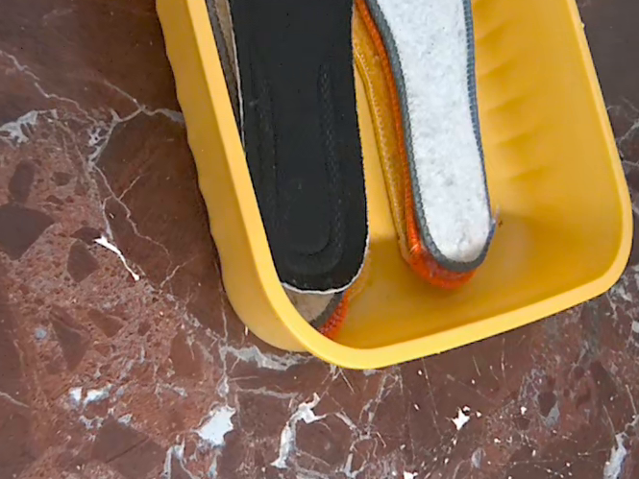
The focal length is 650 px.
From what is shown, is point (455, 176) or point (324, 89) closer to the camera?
point (324, 89)

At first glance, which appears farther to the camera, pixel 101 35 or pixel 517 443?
pixel 517 443

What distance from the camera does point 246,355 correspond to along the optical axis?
327mm

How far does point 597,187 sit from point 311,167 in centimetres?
18.4

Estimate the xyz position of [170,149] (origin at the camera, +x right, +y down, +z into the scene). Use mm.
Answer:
(-79, -43, 328)

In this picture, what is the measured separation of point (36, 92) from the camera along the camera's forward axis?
0.294m

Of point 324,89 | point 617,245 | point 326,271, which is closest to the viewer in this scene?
point 326,271

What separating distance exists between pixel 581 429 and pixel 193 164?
30.2 centimetres

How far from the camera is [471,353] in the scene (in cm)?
41.2

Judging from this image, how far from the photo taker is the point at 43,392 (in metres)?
0.267

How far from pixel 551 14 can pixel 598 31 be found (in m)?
0.160

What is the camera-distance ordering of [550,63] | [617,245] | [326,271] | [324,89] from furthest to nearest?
[550,63], [617,245], [324,89], [326,271]

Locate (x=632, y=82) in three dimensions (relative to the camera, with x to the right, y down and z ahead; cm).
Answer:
(24.4, -11.6, 56.9)

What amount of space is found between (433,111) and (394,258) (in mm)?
82

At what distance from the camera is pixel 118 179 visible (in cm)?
30.8

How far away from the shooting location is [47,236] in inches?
11.12

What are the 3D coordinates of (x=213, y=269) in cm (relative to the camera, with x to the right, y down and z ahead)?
(-5.6, 1.5, 32.7)

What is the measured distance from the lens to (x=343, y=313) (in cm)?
34.4

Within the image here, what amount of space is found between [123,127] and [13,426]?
0.144 metres

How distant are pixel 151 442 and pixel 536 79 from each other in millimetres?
310

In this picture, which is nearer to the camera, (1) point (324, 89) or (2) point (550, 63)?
(1) point (324, 89)

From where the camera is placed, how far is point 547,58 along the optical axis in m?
0.424

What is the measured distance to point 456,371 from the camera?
1.318 feet
